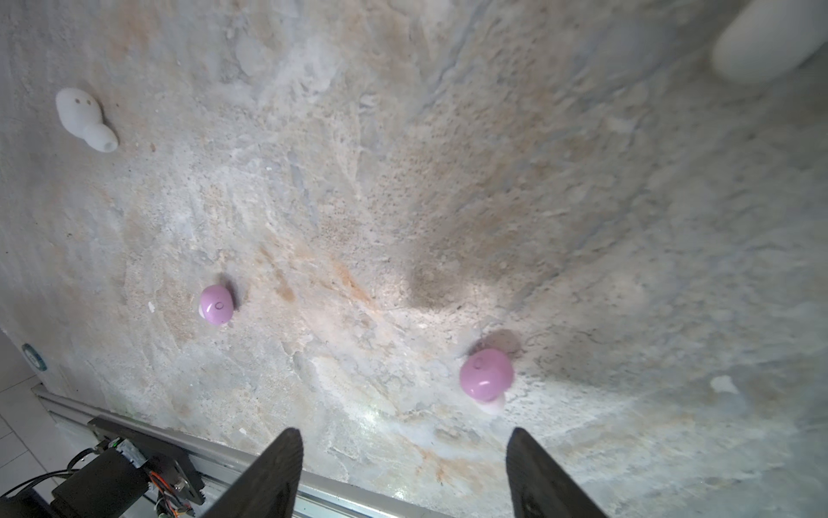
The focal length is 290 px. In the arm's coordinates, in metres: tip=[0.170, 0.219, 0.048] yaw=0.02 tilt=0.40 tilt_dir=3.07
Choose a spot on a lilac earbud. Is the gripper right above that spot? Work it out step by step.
Lilac earbud: at (486, 374)
Spot straight below the gripper: (437, 362)
Gap right in the image ≈ 0.021 m
Gap up in the image ≈ 0.010 m, ignoring height (the point only appears below the landing spot because of the viewpoint)
Image right, in the arm's axes = (cos(yaw), sin(yaw)) = (cos(0.02), sin(0.02)) = (1.000, 0.020)
Image up, in the arm's axes = (-sin(yaw), cos(yaw)) = (-0.020, 1.000)
Move = gap right × image right + gap up × image up = 0.021 × (1.000, 0.020) + 0.010 × (-0.020, 1.000) = (0.021, 0.010) m
New position = tip + move = (0.170, 0.219) + (0.021, 0.010) = (0.191, 0.229) m
Length of the move = √(0.021² + 0.010²) = 0.023 m
Lined up (within 0.02 m)? 0.023 ≥ 0.02, so no
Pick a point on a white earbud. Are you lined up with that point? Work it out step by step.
White earbud: at (85, 119)
Spot straight below the gripper: (437, 362)
Gap right in the image ≈ -0.182 m
Gap up in the image ≈ 0.091 m
Image right, in the arm's axes = (cos(yaw), sin(yaw)) = (cos(0.02), sin(0.02)) = (1.000, 0.020)
Image up, in the arm's axes = (-sin(yaw), cos(yaw)) = (-0.020, 1.000)
Move = gap right × image right + gap up × image up = -0.182 × (1.000, 0.020) + 0.091 × (-0.020, 1.000) = (-0.184, 0.087) m
New position = tip + move = (0.170, 0.219) + (-0.184, 0.087) = (-0.014, 0.306) m
Length of the move = √((-0.184)² + 0.087²) = 0.204 m
Lined up (within 0.02 m)? 0.204 ≥ 0.02, so no
